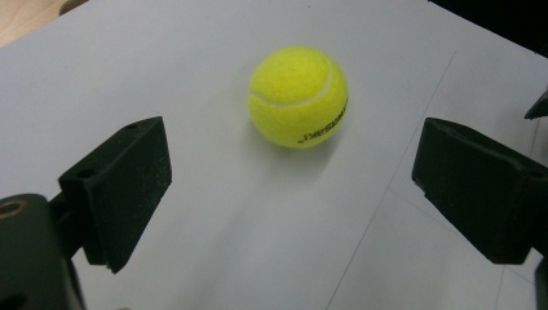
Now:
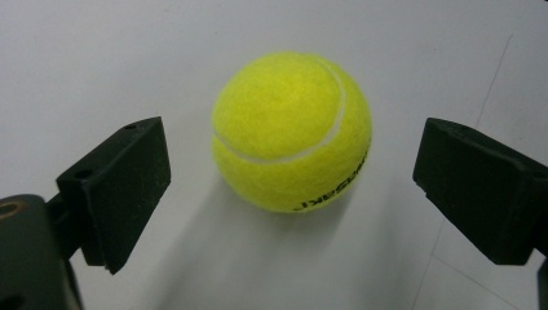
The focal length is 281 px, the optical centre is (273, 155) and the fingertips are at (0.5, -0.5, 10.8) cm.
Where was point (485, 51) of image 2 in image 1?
[436, 60]
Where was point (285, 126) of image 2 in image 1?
[297, 85]
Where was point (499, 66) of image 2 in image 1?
[445, 71]
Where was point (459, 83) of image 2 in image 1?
[416, 81]
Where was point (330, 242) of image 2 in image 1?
[318, 180]
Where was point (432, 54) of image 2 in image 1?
[398, 60]
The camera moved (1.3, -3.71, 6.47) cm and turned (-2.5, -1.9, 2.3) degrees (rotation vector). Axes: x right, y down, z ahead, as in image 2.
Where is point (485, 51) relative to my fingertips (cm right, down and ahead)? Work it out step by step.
In image 1: (436, 60)
Lens distortion: small
Without the rotation = (436, 60) rotated by (2.5, 1.9, -2.3) degrees = (447, 37)
Parallax in x = 447 - 485 = -38 px
Pixels from centre = 447 - 273 = 174 px
Depth = (focal length * move right - pixels from centre * move ahead) / parallax = (281 * 1.3 - 174 * 6.47) / (-38) = (365.3 - 1125.78) / (-38) = -760.48 / (-38) = 20.0 cm
Right of the camera = (x - centre x) * depth / focal length = (485 - 273) * 20.0 / 281 = 15.1 cm
Down from the camera = (y - centre y) * depth / focal length = (51 - 155) * 20.0 / 281 = -7.4 cm
From the fingertips = (right, down, depth) - fingertips = (15.1, -7.4, 20.0) - (0.5, -0.5, 10.8) = (14.6, -6.9, 9.2) cm
Between the fingers? no
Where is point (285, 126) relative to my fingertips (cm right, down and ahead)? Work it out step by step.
In image 1: (297, 85)
Lens distortion: small
Without the rotation = (297, 85) rotated by (2.5, 1.9, -2.3) degrees = (304, 70)
Parallax in y = 70 - 126 = -56 px
Pixels from centre = 70 - 155 = -85 px
Depth = (focal length * move down - pixels from centre * move ahead) / parallax = (281 * (-3.71) - (-85) * 6.47) / (-56) = (-1042.51 - (-549.95)) / (-56) = -492.56 / (-56) = 8.8 cm
Right of the camera = (x - centre x) * depth / focal length = (285 - 273) * 8.8 / 281 = 0.4 cm
Down from the camera = (y - centre y) * depth / focal length = (126 - 155) * 8.8 / 281 = -0.9 cm
From the fingertips = (right, down, depth) - fingertips = (0.4, -0.9, 8.8) - (0.5, -0.5, 10.8) = (-0.1, -0.4, -2.0) cm
Between the fingers? maybe
